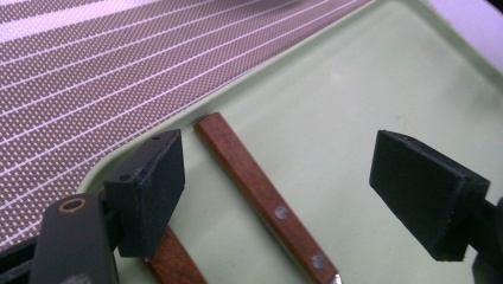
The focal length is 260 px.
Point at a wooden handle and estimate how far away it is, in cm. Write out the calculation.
Location: (214, 130)
Opposite edges: (255, 211), (278, 194)
Size in pixels = sqrt((278 - 255)^2 + (211 - 194)^2) = 29 px
Real size: about 1.4 cm
Depth = focal length * real size / size in pixels = 260 * 1.4 / 29 = 12.6 cm
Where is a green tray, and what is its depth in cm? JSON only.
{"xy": [384, 73], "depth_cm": 22.2}
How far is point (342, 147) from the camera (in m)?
0.17
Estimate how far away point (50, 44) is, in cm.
13.5
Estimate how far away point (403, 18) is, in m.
0.28
